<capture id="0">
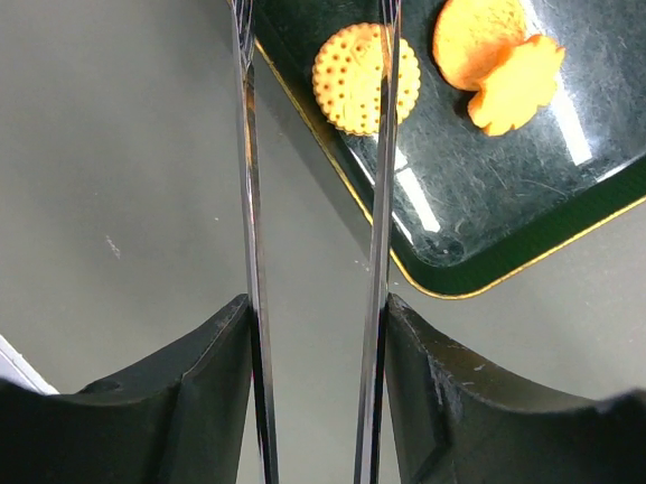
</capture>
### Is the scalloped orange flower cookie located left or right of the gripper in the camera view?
right

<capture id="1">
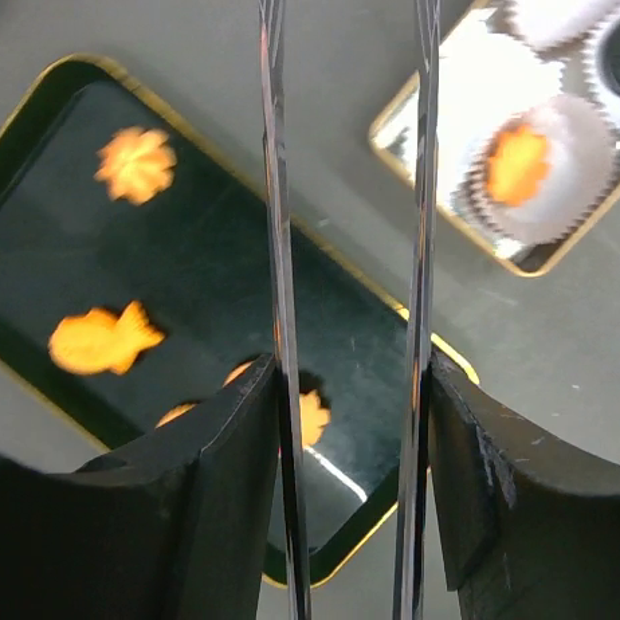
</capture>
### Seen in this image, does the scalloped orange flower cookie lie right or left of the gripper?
left

